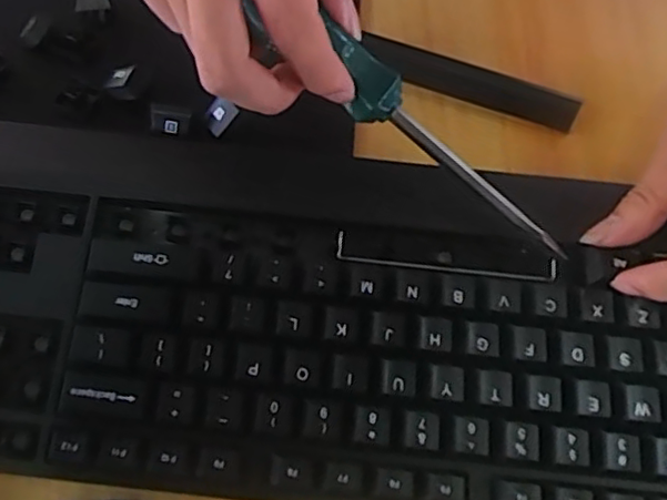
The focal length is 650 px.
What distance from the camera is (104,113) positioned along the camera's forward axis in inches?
12.12

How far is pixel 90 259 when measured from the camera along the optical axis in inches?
10.55

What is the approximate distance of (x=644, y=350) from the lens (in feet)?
0.910

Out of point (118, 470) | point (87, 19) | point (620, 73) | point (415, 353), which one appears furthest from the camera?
point (620, 73)

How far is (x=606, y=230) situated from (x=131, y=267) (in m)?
0.202

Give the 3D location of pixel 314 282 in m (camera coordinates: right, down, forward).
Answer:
(-0.009, 0.013, 0.272)

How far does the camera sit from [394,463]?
0.829 feet

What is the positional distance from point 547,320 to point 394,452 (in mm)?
84

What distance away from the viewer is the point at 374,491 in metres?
0.248

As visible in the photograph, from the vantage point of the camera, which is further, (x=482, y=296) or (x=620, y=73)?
(x=620, y=73)

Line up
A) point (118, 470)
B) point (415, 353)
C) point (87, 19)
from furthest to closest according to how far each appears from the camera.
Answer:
1. point (87, 19)
2. point (415, 353)
3. point (118, 470)

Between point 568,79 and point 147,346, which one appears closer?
point 147,346

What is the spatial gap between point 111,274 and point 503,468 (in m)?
0.175

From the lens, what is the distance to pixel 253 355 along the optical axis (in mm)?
258

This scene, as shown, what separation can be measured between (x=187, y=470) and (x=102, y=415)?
0.039 meters

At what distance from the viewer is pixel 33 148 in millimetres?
287

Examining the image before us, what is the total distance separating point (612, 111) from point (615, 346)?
5.13 inches

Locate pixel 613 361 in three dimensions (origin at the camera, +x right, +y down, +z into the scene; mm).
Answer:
(110, 45, 276)

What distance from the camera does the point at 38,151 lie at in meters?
0.288

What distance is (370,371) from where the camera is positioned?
0.262 metres

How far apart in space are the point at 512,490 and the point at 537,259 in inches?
4.03

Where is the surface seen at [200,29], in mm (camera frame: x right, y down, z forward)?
(-47, -77, 222)

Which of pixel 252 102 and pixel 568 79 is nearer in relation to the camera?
pixel 252 102
